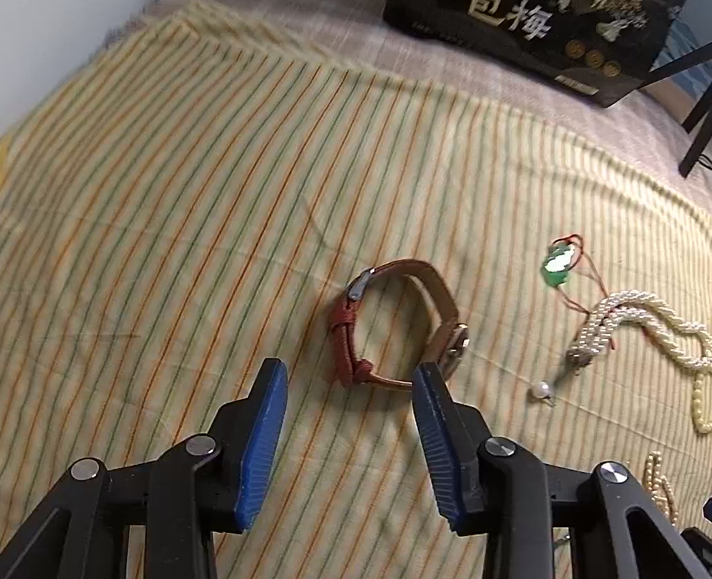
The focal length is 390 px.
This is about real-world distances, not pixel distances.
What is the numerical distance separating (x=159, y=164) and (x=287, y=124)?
0.244 ft

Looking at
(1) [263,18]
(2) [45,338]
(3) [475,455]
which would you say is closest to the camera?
(3) [475,455]

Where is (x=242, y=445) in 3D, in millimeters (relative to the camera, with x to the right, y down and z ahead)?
(-23, 33, 76)

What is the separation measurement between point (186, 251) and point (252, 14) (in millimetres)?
205

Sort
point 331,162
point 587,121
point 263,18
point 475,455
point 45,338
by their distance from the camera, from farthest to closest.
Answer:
1. point 587,121
2. point 263,18
3. point 331,162
4. point 45,338
5. point 475,455

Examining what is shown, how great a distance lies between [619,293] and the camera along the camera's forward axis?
0.21 meters

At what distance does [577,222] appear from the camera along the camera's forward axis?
0.750 ft

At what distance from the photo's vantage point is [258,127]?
20.1cm

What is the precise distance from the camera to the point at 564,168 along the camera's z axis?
240mm

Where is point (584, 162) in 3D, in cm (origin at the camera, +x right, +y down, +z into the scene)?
(17.2, -9.2, 24.8)

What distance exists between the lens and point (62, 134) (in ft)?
0.56

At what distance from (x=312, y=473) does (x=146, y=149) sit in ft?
0.60

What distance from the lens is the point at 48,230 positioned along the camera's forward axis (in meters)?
0.16

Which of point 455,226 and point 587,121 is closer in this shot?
point 455,226

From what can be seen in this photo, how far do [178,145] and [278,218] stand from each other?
7.3 centimetres

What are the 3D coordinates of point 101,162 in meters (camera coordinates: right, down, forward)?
(-0.140, -0.068, 0.175)

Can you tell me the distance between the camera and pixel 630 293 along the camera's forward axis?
21.6 centimetres

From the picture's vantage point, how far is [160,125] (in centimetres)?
19.0

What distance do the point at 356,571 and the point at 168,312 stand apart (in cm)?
14.5

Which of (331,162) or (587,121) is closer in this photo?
(331,162)

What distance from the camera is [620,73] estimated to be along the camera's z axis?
0.25m

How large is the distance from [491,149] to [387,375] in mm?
157
